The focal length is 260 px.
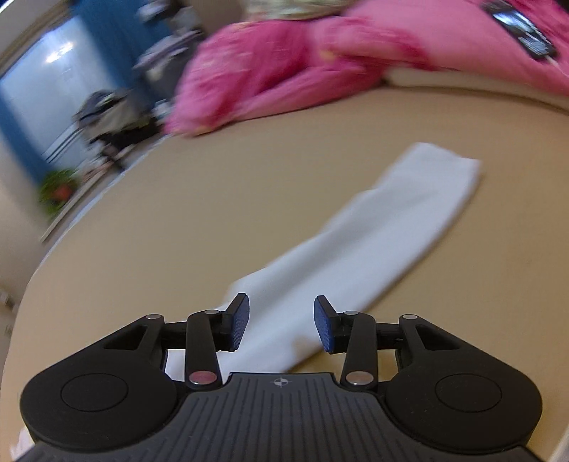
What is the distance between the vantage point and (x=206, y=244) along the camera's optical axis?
0.38m

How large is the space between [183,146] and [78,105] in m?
1.84

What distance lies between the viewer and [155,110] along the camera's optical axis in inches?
63.90

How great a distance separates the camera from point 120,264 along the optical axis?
18.28 inches

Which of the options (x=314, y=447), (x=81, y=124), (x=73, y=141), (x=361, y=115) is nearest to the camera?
(x=314, y=447)

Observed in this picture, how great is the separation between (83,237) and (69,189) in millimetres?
1346

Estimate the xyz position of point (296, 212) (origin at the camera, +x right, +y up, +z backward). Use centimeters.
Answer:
(1.7, 3.3, -33.7)

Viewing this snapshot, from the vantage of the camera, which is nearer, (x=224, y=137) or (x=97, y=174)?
(x=224, y=137)

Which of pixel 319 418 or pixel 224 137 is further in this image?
pixel 224 137

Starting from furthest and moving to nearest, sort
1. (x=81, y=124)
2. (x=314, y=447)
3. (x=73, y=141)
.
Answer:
(x=73, y=141), (x=81, y=124), (x=314, y=447)

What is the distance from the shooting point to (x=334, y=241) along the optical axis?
25.0 centimetres

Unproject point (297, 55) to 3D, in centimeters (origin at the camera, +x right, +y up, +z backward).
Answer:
(4.1, 50.3, -61.4)

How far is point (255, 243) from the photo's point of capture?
0.33 metres

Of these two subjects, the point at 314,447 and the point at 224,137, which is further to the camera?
the point at 224,137

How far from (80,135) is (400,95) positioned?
2.45m

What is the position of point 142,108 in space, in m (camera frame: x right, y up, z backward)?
(-1.106, 1.021, -1.715)

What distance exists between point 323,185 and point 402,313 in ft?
0.70

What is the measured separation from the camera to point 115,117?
154.1cm

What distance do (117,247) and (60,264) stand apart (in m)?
0.49

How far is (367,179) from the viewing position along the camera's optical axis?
1.058ft

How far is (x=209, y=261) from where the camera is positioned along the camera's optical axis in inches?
13.52

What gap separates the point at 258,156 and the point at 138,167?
81.1cm

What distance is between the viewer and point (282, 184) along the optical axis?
15.67 inches
